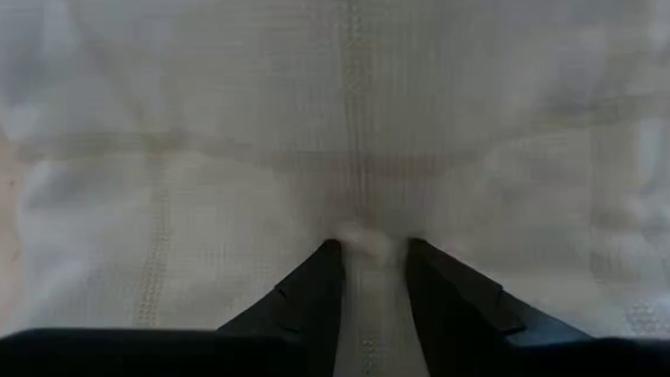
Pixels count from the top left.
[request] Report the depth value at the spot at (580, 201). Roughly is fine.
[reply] It's about 12 cm away.
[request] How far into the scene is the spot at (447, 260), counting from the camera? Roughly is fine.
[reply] Roughly 9 cm from the viewpoint.
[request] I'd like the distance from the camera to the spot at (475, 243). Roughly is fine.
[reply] 12 cm.
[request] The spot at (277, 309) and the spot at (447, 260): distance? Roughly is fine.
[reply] About 4 cm, straight-line.
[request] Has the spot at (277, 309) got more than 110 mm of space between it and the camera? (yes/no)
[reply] no
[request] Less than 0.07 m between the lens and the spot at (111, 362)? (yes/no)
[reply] yes
